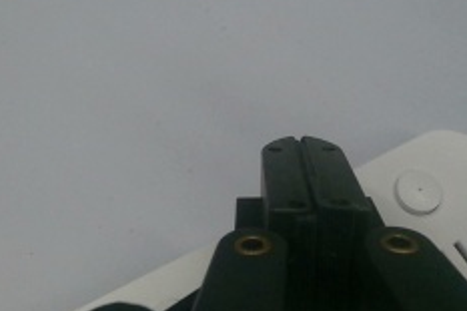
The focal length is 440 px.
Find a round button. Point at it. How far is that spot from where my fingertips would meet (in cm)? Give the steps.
Where the fingertips would meet: at (284, 171), depth ~ 11.2 cm
Round button: at (417, 185), depth ~ 13.8 cm
Ahead = object depth - fingertip depth = 13.8 - 11.2 = 2.6 cm
Right of the fingertips ~ 4.5 cm
Down from the fingertips ~ 0.6 cm
Distance = sqrt(ahead**2 + right**2 + down**2) = sqrt(2.6**2 + 4.5**2 + 0.6**2) = 5.2 cm
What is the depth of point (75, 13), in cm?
21.4
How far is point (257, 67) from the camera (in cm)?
20.0
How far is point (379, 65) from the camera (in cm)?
20.2
